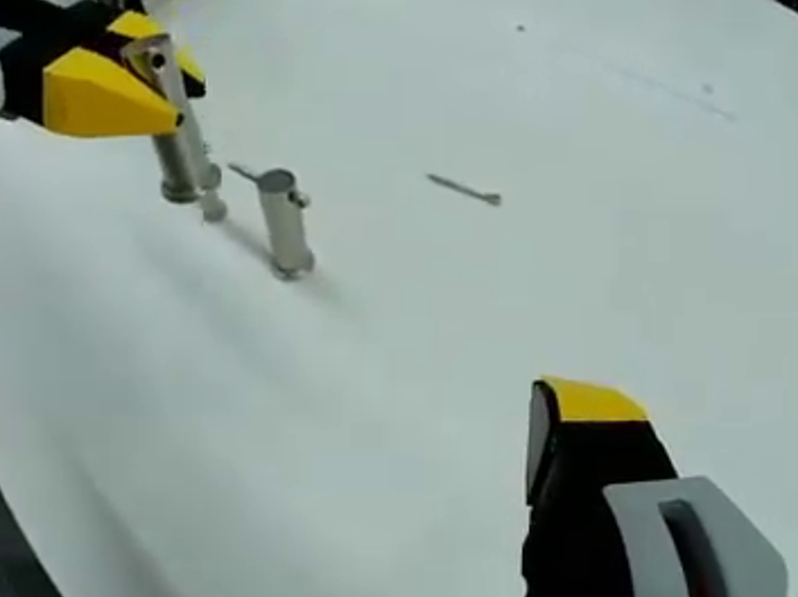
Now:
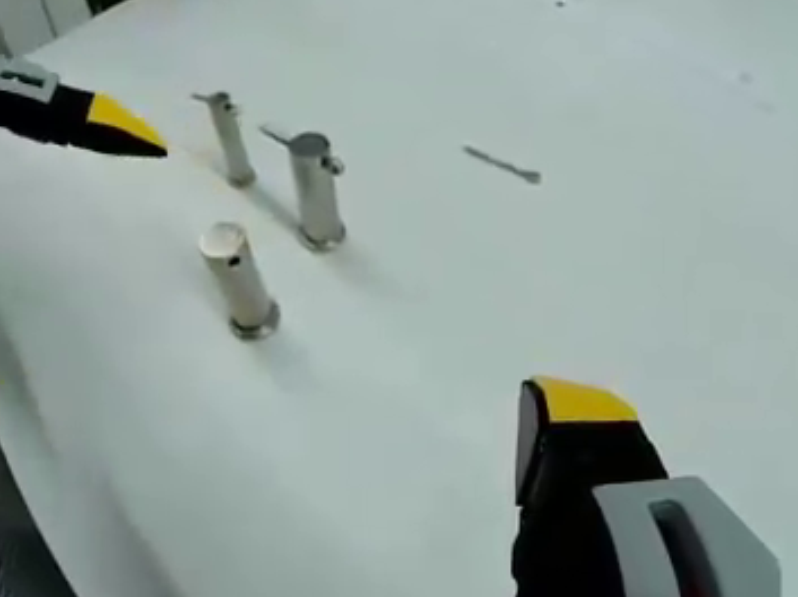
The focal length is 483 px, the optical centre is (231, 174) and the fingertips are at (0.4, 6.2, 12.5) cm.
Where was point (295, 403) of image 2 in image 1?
[275, 423]
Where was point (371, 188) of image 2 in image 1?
[339, 220]
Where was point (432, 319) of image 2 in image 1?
[402, 341]
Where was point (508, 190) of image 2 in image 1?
[474, 214]
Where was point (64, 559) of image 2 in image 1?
[57, 572]
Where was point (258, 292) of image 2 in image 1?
[235, 320]
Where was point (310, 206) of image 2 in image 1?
[280, 238]
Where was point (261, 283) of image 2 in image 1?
[237, 312]
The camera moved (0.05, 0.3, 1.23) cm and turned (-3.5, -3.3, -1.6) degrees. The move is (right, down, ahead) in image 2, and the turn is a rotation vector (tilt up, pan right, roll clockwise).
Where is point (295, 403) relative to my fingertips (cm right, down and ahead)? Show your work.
In image 1: (275, 423)
Lens distortion: too large to triangulate
Estimated depth ≈ 19.4 cm
Right of the camera ≈ 2.8 cm
Down from the camera ≈ 10.1 cm
From the fingertips = (right, down, depth) - fingertips = (2.8, 10.1, 19.4) - (0.4, 6.2, 12.5) = (2.4, 3.9, 6.9) cm
Between the fingers? no
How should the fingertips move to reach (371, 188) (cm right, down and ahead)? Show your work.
In image 1: (339, 220)
Lens distortion: small
Without the rotation = (339, 220) rotated by (3.5, 3.3, 1.6) degrees = (367, 194)
Shift in y = 194 - 188 = 6 px, too small to triangulate
Estimated depth ≈ 27.6 cm
Right of the camera ≈ 8.3 cm
Down from the camera ≈ 0.8 cm
From the fingertips = (right, down, depth) - fingertips = (8.3, 0.8, 27.6) - (0.4, 6.2, 12.5) = (7.9, -5.4, 15.1) cm
Between the fingers? no
